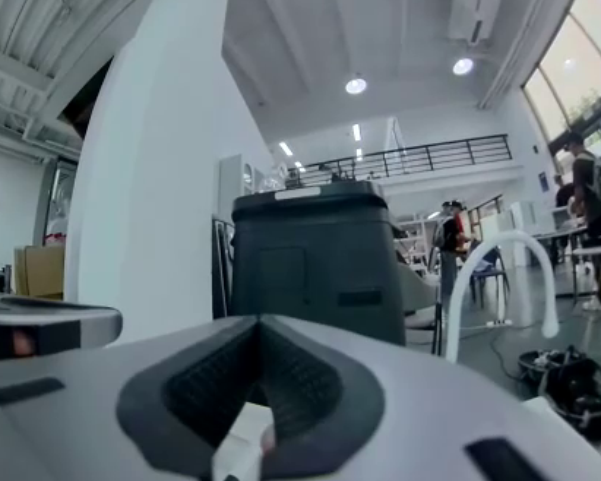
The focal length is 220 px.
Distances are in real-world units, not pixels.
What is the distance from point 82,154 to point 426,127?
21.494 feet

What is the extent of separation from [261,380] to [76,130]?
303.8 cm

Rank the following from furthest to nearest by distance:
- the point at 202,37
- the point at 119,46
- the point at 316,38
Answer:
the point at 316,38, the point at 119,46, the point at 202,37

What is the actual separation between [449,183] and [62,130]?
7.21m

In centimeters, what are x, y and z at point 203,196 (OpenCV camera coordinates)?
(-23.9, -10.6, 50.5)

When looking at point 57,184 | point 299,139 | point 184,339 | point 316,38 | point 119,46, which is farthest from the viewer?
point 299,139

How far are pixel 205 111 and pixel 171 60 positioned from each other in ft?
0.55

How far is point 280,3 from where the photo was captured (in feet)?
8.99

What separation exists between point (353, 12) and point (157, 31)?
484.6cm

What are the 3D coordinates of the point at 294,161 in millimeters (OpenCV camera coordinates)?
(-132, -2292, 6176)

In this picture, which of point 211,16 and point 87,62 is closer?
point 211,16

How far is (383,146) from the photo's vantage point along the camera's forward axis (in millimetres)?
5586

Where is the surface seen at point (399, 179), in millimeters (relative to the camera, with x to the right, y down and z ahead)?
(2464, -1428, 5152)

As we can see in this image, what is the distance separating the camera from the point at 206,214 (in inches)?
20.23

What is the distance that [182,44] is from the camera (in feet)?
1.30

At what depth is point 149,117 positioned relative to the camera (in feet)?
1.09

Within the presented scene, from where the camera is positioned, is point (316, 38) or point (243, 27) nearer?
point (243, 27)

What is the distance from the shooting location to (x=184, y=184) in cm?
43.8

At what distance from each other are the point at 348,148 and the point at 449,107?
2.93m

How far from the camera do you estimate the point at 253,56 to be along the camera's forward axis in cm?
389.8

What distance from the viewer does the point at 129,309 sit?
30.1 centimetres

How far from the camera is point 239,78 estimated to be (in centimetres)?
445.3

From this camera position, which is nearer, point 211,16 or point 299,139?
point 211,16
